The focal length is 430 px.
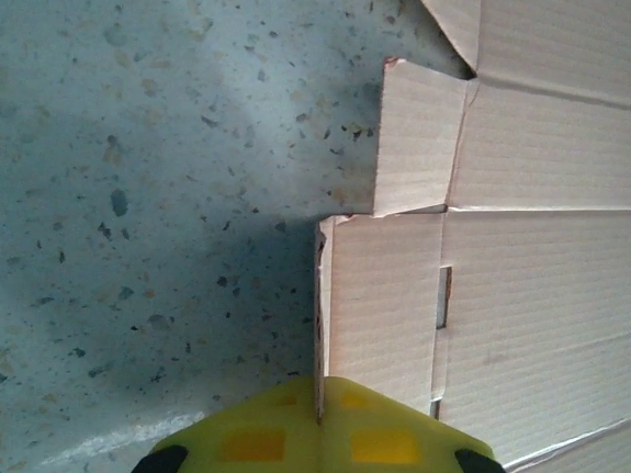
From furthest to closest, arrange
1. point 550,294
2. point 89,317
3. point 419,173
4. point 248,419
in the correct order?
1. point 550,294
2. point 419,173
3. point 89,317
4. point 248,419

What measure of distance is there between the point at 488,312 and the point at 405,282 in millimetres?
37

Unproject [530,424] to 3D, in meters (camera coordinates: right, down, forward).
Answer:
(0.082, 0.071, 0.160)

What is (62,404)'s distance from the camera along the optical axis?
9.1 centimetres

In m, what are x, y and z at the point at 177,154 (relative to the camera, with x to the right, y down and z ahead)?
(-0.031, -0.018, 0.095)

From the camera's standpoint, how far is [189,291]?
0.100 metres

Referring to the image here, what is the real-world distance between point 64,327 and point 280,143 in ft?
0.209

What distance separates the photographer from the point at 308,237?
4.44 inches

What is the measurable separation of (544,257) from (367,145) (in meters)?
0.079

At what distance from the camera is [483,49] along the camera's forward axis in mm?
125

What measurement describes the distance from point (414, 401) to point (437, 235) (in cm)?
5.1

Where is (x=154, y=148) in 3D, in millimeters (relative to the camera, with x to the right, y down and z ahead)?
(-35, -19, 93)

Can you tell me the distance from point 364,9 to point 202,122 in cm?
5.3

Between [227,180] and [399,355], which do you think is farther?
[399,355]

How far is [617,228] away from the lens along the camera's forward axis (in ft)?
0.541

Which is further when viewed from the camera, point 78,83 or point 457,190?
point 457,190

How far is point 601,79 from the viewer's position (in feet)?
0.490

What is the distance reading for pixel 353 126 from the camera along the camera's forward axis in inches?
4.51

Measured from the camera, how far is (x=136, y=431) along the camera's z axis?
99mm

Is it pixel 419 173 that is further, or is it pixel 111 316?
pixel 419 173

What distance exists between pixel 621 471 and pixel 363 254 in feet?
0.620

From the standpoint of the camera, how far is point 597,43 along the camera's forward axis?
14.6cm

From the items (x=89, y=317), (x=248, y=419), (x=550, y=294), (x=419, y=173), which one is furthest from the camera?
(x=550, y=294)
